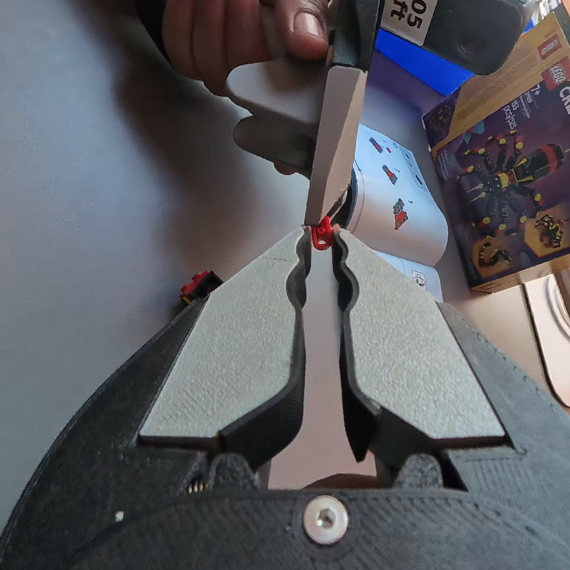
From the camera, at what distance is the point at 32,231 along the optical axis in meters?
0.17

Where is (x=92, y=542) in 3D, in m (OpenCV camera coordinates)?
(-0.026, 0.035, 0.056)

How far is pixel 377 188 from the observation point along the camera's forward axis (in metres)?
0.26

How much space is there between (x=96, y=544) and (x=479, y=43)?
259 millimetres

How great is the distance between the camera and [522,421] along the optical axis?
0.210 ft

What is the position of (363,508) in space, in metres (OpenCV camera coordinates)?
(0.011, 0.031, 0.052)

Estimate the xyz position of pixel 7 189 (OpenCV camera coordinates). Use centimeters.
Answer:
(-11.5, -4.1, 16.8)

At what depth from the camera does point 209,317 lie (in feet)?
0.31

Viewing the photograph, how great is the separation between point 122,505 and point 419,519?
4.3 cm

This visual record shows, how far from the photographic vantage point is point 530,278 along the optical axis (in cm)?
30.4

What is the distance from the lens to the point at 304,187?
259 millimetres

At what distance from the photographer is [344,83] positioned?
5.52 inches

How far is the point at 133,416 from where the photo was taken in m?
0.07

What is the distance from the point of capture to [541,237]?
27.1 cm
